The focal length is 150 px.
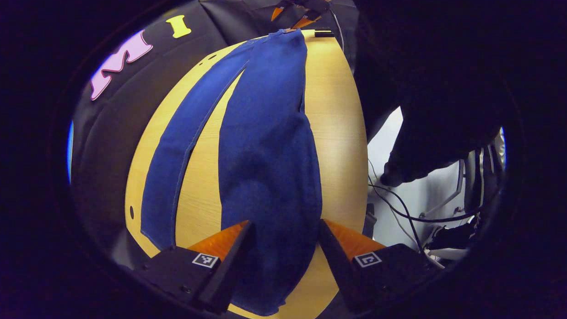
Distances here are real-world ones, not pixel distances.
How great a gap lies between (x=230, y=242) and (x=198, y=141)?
0.212 metres

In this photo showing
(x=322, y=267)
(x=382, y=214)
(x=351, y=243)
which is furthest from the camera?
(x=382, y=214)

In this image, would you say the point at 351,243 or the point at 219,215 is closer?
the point at 351,243

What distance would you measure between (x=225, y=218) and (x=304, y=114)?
17.9 centimetres

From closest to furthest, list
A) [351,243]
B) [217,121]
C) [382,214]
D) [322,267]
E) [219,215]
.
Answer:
[351,243] < [322,267] < [219,215] < [217,121] < [382,214]

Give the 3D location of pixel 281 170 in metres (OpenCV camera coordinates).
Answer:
(-0.003, 0.014, 0.160)

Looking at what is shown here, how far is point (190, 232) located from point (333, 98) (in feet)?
1.037

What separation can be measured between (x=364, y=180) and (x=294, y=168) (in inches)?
3.05

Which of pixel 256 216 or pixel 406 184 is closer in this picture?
pixel 256 216

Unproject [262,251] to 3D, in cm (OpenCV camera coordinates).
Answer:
(-2.3, 11.0, 12.5)

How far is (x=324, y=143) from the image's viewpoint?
165mm

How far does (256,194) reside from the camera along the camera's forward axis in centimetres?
15.5

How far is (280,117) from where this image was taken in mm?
185

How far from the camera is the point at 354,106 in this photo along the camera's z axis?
0.173 metres

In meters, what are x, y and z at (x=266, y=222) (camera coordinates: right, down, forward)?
(-0.018, 0.075, 0.139)

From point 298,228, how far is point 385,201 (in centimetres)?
86.9

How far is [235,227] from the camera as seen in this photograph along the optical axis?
0.372ft

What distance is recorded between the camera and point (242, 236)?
96mm

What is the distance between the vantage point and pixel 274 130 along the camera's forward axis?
0.179 m

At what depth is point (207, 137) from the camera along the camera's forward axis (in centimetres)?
22.3

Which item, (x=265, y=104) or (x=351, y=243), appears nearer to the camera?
(x=351, y=243)

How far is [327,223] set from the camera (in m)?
0.114

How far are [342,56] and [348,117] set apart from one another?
220 mm
